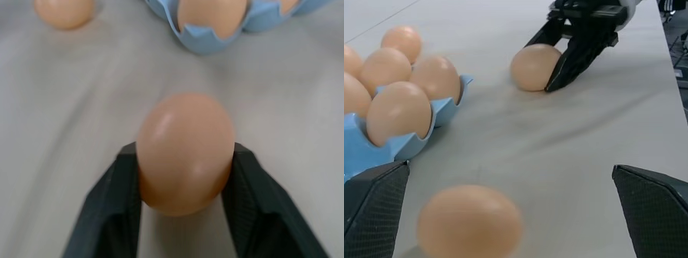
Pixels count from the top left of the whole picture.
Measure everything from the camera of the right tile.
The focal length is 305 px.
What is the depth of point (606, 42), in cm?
27.2
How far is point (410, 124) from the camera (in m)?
0.193
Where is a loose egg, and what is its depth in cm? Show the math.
Location: (468, 226)
Edge pixels: (417, 228), (521, 228)
Apparent size = 521 - 417 = 104 px
Physical size ≈ 4.9 cm
Distance = focal length * physical size / apparent size = 305 * 4.9 / 104 = 14.4 cm
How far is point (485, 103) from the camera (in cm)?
26.4
